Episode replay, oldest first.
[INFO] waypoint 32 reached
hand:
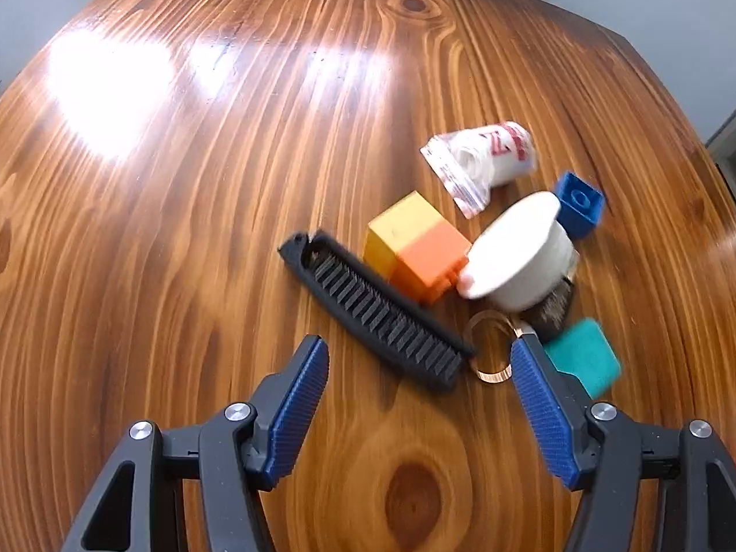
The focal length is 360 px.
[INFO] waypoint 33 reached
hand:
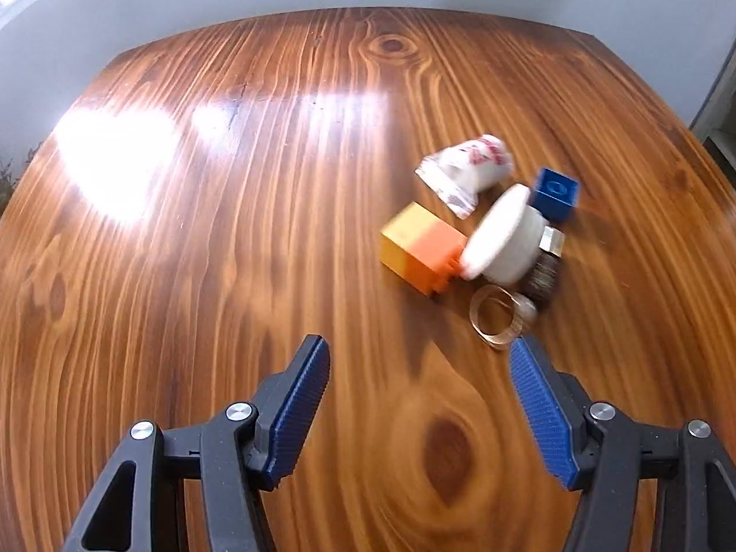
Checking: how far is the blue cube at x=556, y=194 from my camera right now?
25.2cm
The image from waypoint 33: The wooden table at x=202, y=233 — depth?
22.8cm
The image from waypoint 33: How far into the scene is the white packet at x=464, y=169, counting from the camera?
23.8cm
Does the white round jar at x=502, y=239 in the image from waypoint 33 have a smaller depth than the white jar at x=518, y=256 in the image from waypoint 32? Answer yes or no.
no
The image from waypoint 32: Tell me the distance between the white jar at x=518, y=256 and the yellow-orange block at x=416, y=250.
4.4cm
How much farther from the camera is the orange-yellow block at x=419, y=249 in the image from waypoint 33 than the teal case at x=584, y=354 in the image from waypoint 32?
3.1cm
